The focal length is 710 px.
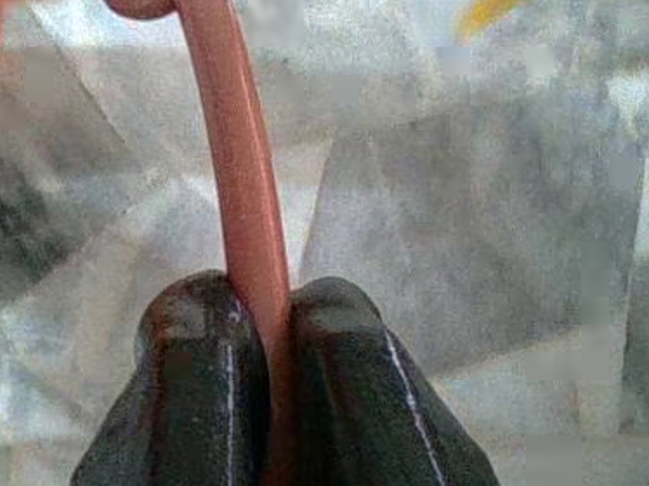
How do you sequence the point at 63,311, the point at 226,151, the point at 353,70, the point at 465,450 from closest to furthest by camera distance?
the point at 465,450 → the point at 226,151 → the point at 63,311 → the point at 353,70

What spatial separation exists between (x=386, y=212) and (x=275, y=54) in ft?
0.735

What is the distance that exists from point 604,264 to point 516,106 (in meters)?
0.234

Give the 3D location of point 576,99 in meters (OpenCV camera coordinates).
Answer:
(0.327, -0.185, 0.973)

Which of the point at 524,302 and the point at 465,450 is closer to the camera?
the point at 465,450

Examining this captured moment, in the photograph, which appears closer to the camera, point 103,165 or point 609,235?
point 103,165

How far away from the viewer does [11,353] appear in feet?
2.147

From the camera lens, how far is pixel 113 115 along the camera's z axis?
73.2cm

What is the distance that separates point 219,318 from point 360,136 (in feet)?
2.576

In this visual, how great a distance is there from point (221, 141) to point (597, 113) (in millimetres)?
973

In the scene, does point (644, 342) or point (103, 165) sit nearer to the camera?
point (103, 165)

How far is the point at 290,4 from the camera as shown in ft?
2.764

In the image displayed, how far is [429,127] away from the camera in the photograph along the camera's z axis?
888mm

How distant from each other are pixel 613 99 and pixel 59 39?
710 millimetres

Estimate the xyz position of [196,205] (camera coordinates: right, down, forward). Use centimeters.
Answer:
(-13.8, -4.0, 75.4)

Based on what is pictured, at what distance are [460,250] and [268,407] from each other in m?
0.821

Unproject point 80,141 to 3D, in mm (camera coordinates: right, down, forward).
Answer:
(-252, -105, 714)

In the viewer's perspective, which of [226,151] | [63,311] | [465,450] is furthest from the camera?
[63,311]

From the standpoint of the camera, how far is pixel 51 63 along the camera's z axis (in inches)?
28.21

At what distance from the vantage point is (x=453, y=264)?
87.3 cm

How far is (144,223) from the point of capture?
0.727 meters

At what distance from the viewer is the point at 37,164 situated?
69.2 cm

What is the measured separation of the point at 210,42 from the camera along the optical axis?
96 mm
